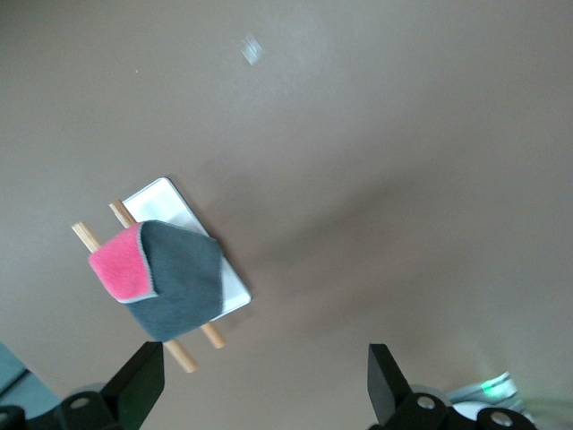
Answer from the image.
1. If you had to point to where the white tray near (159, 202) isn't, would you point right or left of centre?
right
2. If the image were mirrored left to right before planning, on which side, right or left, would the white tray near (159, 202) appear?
right
